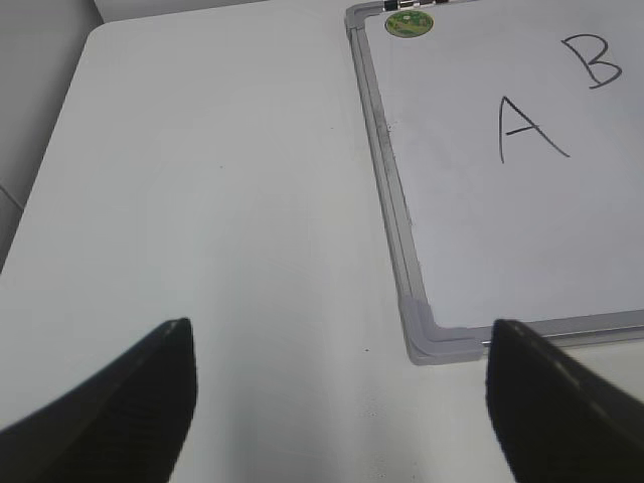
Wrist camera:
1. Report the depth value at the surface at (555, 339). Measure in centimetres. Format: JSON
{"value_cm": 34.2}
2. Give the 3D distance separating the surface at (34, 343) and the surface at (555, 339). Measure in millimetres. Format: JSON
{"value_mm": 384}
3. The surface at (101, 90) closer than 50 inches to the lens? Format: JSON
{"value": true}
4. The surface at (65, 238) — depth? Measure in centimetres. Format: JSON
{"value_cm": 44.5}
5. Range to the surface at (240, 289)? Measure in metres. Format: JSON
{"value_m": 0.397}
